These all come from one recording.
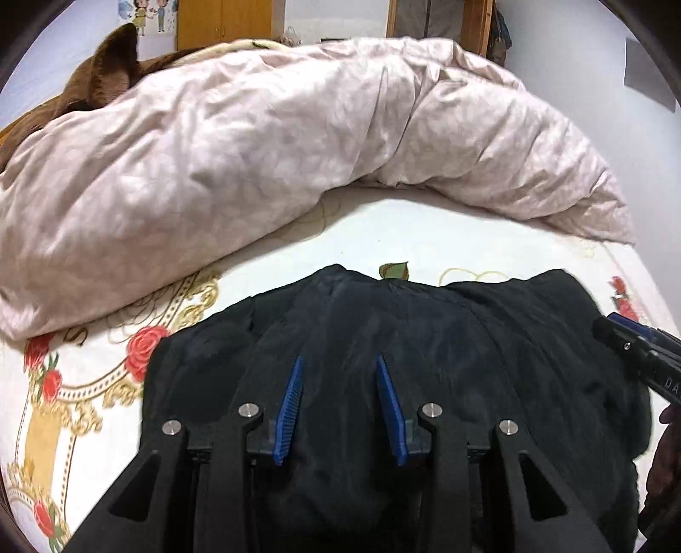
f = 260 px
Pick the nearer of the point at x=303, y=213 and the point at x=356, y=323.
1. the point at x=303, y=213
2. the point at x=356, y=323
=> 2
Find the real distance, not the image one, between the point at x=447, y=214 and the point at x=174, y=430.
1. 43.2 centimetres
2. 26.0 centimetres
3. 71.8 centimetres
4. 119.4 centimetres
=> 1
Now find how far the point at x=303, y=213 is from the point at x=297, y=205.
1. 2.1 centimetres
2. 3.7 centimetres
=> 2
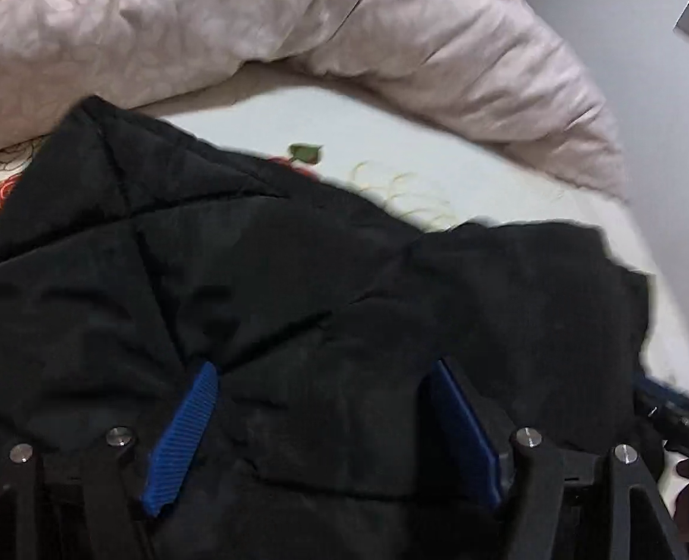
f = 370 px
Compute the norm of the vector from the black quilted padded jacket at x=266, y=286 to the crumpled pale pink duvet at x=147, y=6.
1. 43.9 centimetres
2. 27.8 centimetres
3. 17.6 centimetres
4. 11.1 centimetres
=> 2
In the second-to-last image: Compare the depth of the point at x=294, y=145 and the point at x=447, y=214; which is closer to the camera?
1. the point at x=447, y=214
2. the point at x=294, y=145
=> 2
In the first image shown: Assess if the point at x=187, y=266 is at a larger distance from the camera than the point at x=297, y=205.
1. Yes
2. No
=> 2
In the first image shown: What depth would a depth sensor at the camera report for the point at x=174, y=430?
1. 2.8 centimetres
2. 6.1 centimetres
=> 2
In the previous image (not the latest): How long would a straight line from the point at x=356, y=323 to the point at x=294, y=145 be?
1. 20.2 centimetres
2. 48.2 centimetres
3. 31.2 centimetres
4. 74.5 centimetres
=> 1
